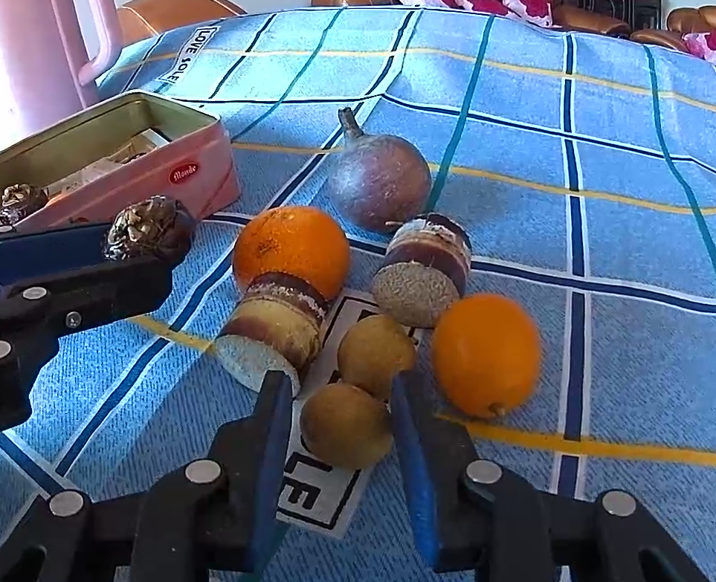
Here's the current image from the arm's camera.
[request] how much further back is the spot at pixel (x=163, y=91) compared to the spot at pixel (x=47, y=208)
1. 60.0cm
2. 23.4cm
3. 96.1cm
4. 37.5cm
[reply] 2
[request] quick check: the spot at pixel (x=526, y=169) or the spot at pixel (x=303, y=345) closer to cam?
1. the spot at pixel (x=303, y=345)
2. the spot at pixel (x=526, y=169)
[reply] 1
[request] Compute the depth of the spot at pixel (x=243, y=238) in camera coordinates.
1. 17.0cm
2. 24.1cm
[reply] 1
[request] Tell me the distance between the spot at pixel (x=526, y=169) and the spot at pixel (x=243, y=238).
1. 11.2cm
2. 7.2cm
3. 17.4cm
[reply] 3
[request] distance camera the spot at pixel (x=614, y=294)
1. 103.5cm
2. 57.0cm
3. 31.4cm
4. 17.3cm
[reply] 4
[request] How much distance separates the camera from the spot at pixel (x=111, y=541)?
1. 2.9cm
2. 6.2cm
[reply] 2
